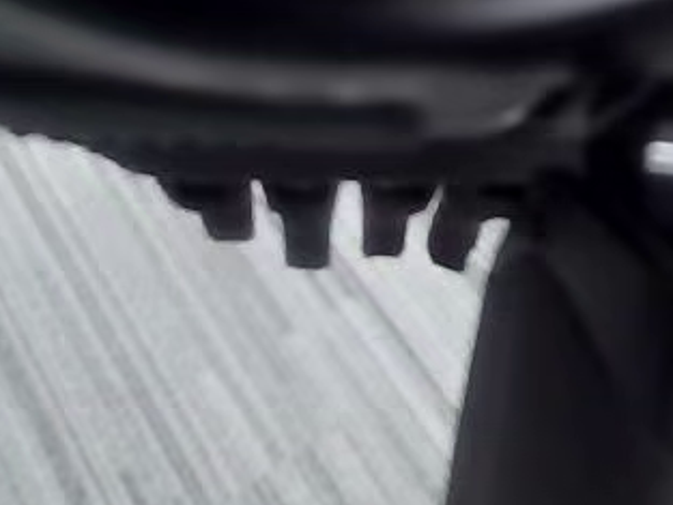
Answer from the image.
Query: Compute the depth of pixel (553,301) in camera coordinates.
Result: Roughly 50 mm from the viewpoint.
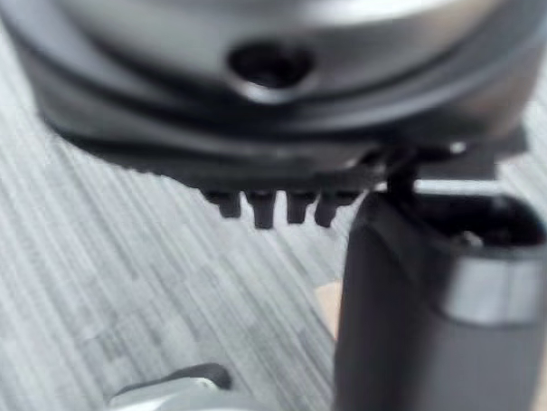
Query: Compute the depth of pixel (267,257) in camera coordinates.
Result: Roughly 583 mm from the viewpoint.
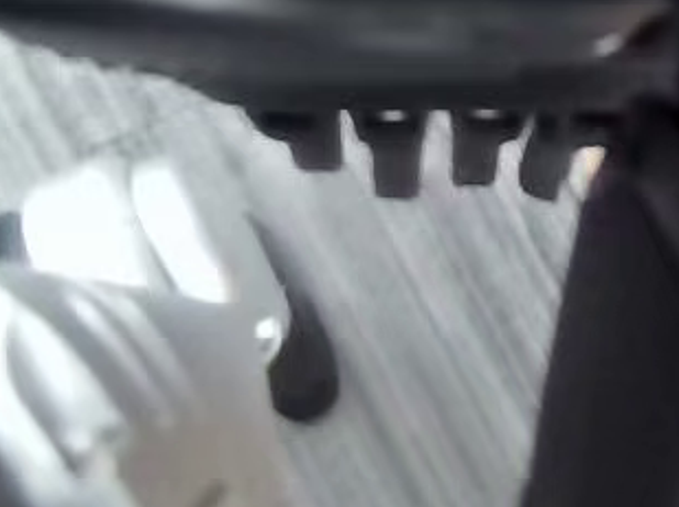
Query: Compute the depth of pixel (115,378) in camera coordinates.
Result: Roughly 134 mm from the viewpoint.
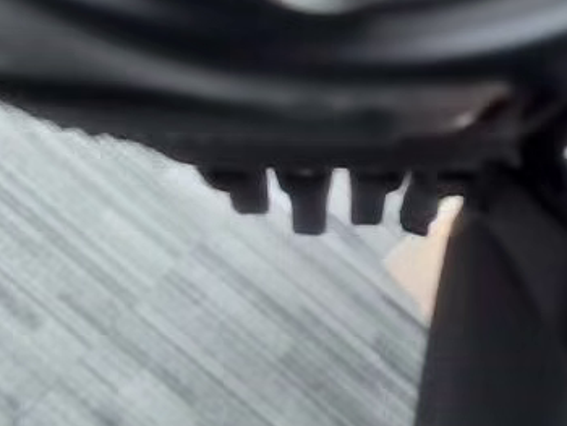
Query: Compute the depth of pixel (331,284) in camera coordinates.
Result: Roughly 549 mm from the viewpoint.
